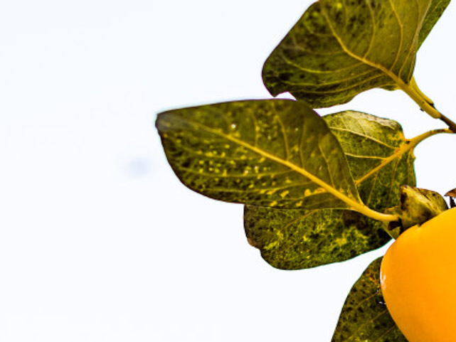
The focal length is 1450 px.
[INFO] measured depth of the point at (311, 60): 51 cm
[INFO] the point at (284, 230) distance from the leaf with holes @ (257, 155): 6 cm
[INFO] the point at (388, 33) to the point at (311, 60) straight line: 3 cm
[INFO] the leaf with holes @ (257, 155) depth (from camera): 49 cm
